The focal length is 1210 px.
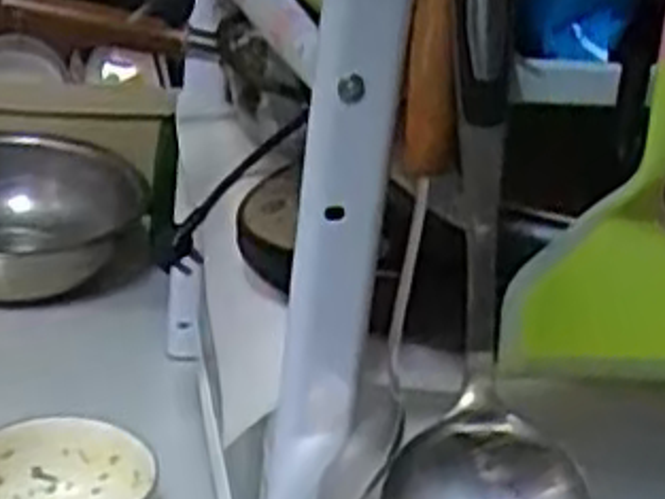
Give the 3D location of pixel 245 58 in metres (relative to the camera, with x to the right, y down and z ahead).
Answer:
(-0.067, -0.148, 0.932)

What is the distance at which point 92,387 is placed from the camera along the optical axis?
120.2cm

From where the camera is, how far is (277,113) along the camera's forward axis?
0.872 meters

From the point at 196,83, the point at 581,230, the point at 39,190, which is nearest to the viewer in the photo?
the point at 581,230

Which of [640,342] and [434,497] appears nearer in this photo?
[434,497]

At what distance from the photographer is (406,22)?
526mm

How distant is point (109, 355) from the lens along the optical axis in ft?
3.980

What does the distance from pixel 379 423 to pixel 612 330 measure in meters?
0.126

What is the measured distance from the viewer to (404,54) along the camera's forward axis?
0.532 meters

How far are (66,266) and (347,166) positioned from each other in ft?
2.368

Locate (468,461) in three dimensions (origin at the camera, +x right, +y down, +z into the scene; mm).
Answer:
(62, 97, 562)

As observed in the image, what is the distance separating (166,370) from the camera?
115.9 centimetres

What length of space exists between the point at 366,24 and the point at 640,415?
28.4 cm

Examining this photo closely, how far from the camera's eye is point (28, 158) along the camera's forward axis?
1304 millimetres

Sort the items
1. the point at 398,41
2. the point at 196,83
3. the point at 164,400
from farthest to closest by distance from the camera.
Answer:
the point at 164,400 > the point at 196,83 > the point at 398,41

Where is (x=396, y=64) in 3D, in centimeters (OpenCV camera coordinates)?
(2.8, -8.1, 53.4)

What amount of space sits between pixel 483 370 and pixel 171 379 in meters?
0.599

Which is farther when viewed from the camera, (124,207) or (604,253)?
(124,207)

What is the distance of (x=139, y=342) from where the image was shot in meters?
1.208

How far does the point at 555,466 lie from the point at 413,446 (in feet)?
0.213

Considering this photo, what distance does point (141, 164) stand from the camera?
4.430 feet

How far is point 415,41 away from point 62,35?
0.916 meters

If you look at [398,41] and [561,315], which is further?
[561,315]
